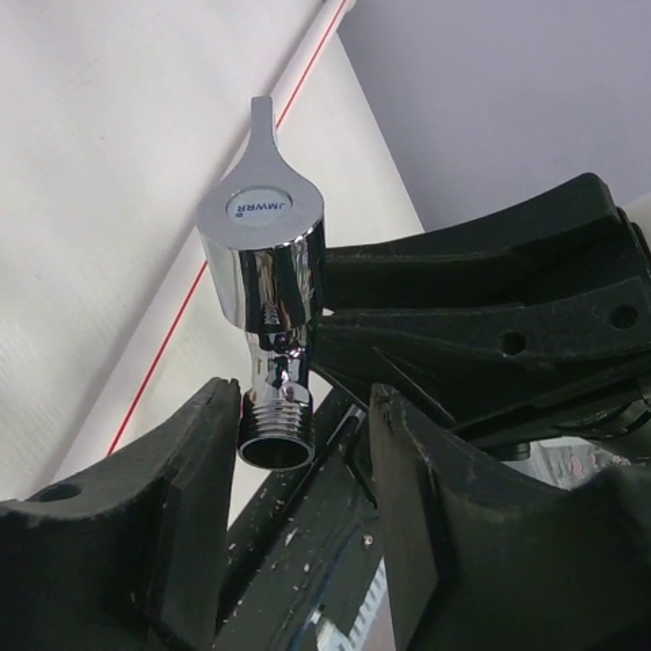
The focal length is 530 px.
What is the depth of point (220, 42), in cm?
44.0
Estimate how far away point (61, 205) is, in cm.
29.9
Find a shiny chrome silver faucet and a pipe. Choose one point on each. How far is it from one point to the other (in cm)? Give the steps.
Shiny chrome silver faucet: pixel (261, 217), depth ≈ 12.2 cm
Pipe: pixel (103, 433), depth ≈ 26.5 cm
Offset across the image ≈ 12.1 cm
Depth offset = 26.5 - 12.2 = 14.3 cm
Total distance = sqrt(offset across the image^2 + depth offset^2) = sqrt(12.1^2 + 14.3^2) = 18.7 cm
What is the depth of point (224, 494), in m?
0.115
